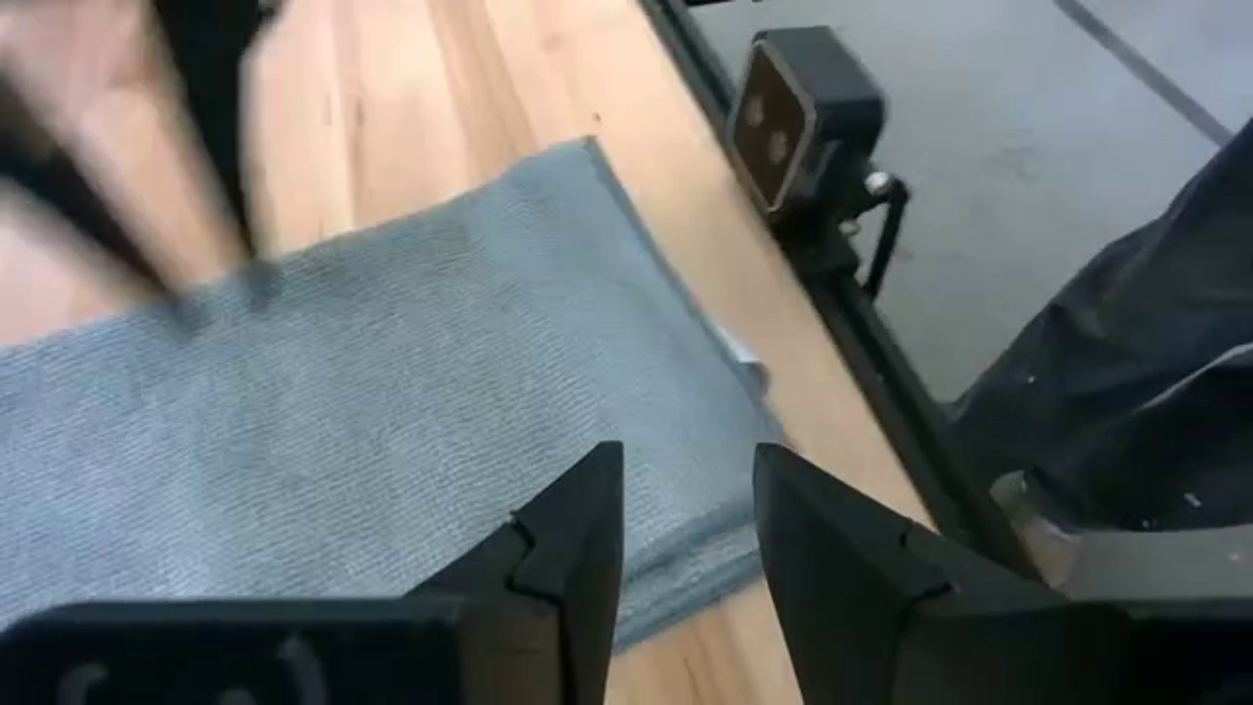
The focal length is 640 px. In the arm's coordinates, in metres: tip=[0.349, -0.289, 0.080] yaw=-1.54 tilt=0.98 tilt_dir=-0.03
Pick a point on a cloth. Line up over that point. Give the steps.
Cloth: at (355, 414)
Going straight down, the gripper lands at: (651, 579)
Gap right in the picture ~ -0.085 m
Gap up in the picture ~ 0.046 m
Picture right, in the arm's axes = (cos(yaw), sin(yaw)) = (cos(-1.54), sin(-1.54)) = (0.031, -1.000)
Picture up, in the arm's axes = (-sin(yaw), cos(yaw)) = (1.000, 0.031)
Move = gap right * picture right + gap up * picture up = -0.085 * (0.031, -1.000) + 0.046 * (1.000, 0.031) = (0.043, 0.086) m
Target = tip + move = (0.349, -0.289) + (0.043, 0.086) = (0.392, -0.203) m
Distance to move = sqrt(0.043**2 + 0.086**2) = 0.096 m
Already lined up (within 0.02 m)? 0.096 >= 0.02, so no
